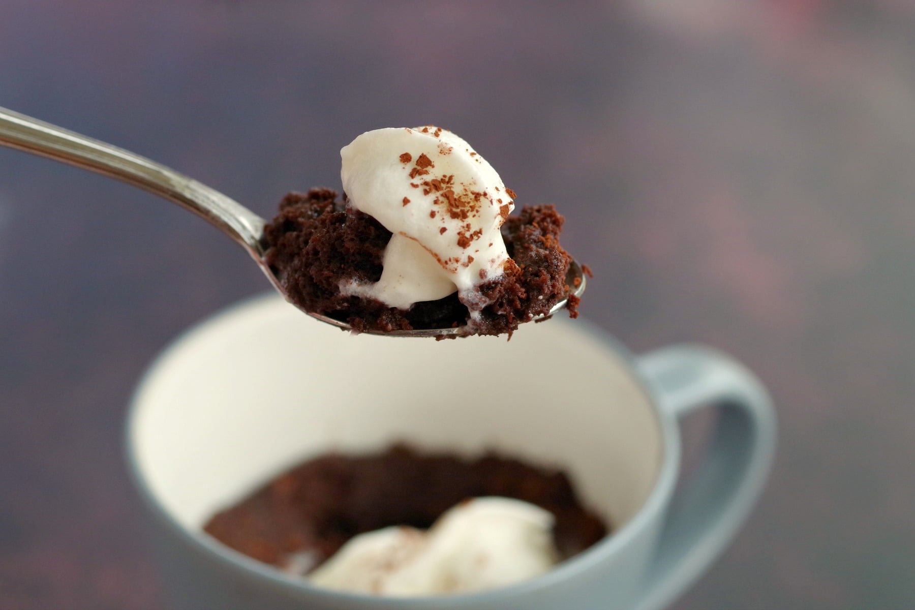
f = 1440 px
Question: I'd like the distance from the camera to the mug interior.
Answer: roughly 24.4 cm

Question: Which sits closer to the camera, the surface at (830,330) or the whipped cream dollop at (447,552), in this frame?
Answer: the whipped cream dollop at (447,552)

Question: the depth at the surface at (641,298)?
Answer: roughly 30.9 cm

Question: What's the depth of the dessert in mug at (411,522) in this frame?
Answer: roughly 23.6 cm

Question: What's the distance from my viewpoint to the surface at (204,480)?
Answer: roughly 22.5 cm

